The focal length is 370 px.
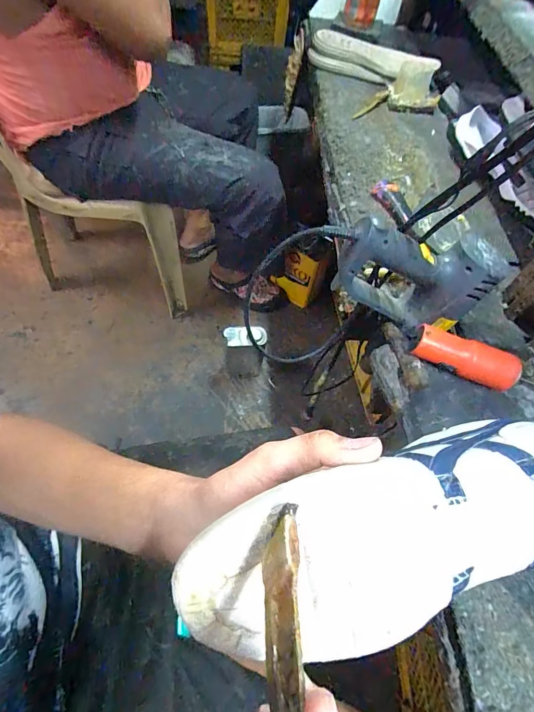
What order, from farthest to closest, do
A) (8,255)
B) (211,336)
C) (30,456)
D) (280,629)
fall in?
1. (8,255)
2. (211,336)
3. (30,456)
4. (280,629)

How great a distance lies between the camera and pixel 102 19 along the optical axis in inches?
24.71

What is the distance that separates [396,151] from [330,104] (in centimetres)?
20.3

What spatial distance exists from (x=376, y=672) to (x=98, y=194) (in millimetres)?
970

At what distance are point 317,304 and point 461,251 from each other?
2.574ft

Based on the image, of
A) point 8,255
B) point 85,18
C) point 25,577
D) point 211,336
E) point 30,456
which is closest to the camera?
point 30,456

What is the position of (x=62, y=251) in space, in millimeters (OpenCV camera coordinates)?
(-738, -377, 1331)

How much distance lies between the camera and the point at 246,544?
184 millimetres

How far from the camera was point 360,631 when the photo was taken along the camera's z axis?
0.19 meters

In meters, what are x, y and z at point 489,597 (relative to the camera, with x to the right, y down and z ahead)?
(0.207, 0.224, 0.343)

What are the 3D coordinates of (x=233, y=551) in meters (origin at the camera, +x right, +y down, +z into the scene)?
(-0.017, 0.098, 0.185)

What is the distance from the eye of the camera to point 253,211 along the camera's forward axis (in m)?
0.84

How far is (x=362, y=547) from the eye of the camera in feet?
0.62

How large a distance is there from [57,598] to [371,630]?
323mm

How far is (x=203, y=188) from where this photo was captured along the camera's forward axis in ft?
2.62

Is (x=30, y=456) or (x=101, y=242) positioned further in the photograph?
(x=101, y=242)

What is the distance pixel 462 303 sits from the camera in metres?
0.45

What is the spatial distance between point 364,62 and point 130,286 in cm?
93.6

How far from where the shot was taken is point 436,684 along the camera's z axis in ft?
1.09

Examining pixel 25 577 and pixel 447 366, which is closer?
pixel 25 577

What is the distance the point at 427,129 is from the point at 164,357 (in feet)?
2.88

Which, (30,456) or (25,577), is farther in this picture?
(25,577)

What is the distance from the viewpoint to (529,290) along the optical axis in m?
0.52
